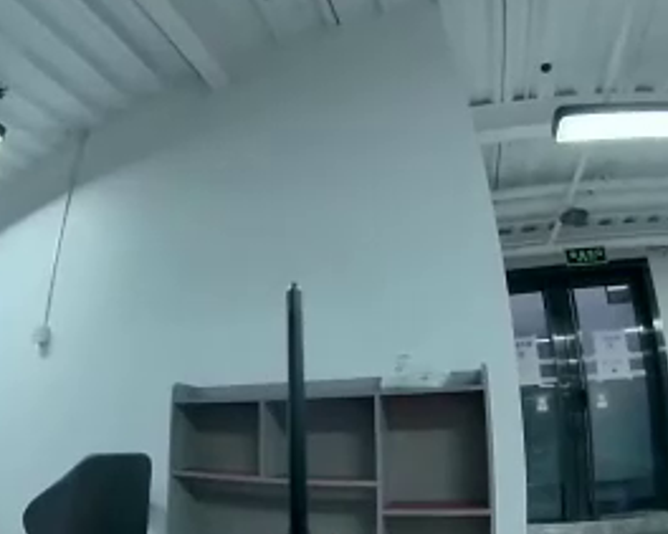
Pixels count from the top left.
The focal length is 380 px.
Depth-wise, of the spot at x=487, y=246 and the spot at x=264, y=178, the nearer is the spot at x=487, y=246.
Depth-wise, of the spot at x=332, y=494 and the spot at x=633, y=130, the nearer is the spot at x=332, y=494.
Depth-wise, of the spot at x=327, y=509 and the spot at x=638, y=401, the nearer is the spot at x=327, y=509.
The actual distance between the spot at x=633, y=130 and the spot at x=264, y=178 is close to 170 centimetres.
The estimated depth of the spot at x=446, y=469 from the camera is 84 centimetres.
